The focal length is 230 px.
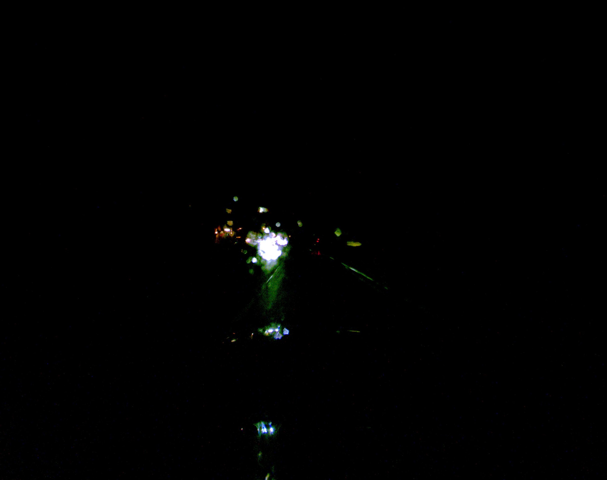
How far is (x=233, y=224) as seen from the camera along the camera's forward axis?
227ft

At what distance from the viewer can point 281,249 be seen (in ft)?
253

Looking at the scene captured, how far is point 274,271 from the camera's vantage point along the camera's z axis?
1138 cm

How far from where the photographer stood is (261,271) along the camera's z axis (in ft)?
37.4

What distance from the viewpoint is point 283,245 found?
77178 mm

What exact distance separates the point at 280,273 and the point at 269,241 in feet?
166

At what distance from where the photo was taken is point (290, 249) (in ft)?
254

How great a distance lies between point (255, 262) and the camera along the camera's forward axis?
1677 cm

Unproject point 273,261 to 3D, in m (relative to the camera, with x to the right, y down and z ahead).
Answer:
(-2.63, 1.71, 17.40)

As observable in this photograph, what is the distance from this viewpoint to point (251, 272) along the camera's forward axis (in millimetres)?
11151

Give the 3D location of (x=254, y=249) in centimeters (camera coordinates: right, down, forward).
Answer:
(-769, 161, 3262)

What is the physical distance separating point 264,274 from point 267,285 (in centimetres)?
258

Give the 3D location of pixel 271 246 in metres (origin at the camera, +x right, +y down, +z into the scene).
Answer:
(-9.76, 2.18, 60.27)

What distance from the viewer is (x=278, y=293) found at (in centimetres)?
696
